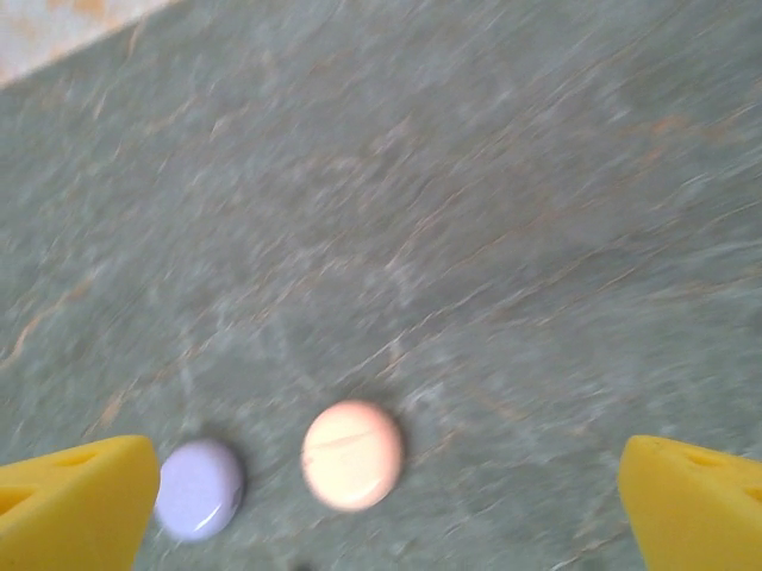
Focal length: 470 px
1. Please state the horizontal and vertical adjustment that aligns the gripper's axis with the lilac case at (199, 489).
left: 9.7 centimeters, down: 12.9 centimeters
2. Quick check: fingertips to the pink case at (351, 456), along the approach axis, how far?
around 9.0 centimeters
3. how much further does the gripper need to advance to be level with the lilac case at (199, 489)
around 10.0 centimeters
4. For alignment with the pink case at (351, 456), is a rightward move of the end effector required?
no
